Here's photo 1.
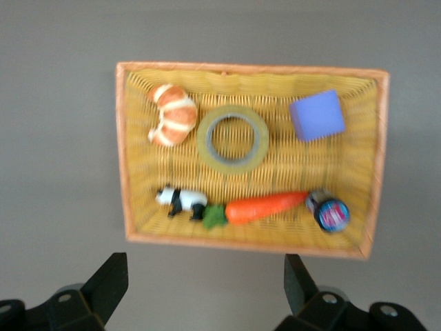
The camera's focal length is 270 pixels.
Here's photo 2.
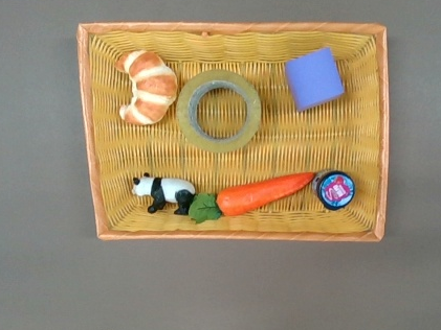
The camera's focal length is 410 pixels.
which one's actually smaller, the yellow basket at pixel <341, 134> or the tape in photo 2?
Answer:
the tape
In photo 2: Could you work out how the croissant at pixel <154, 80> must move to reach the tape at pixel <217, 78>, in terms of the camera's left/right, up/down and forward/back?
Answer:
right by 8.2 centimetres, then up by 0.4 centimetres, then forward by 0.6 centimetres
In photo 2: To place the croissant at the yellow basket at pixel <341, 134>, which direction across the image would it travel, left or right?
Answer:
right
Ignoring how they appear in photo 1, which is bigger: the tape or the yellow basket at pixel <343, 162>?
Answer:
the yellow basket
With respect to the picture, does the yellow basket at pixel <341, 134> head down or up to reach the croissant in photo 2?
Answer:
up
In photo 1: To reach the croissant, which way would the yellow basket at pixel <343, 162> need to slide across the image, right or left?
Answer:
left
